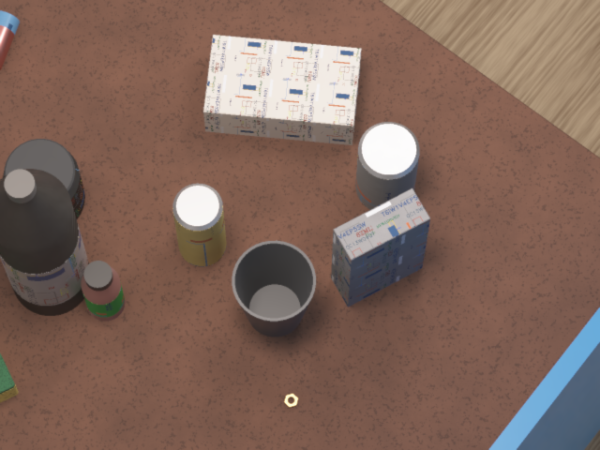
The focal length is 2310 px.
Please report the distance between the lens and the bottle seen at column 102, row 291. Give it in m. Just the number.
2.46

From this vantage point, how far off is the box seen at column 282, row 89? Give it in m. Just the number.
2.56

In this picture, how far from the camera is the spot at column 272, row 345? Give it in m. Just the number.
2.53

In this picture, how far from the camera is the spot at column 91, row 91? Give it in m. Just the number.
2.63

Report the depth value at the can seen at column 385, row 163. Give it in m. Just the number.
2.47

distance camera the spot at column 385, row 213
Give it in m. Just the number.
2.40

